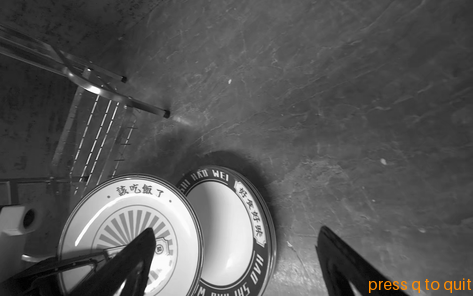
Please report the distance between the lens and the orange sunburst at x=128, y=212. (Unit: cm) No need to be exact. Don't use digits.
twenty-three centimetres

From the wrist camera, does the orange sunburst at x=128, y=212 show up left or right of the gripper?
left

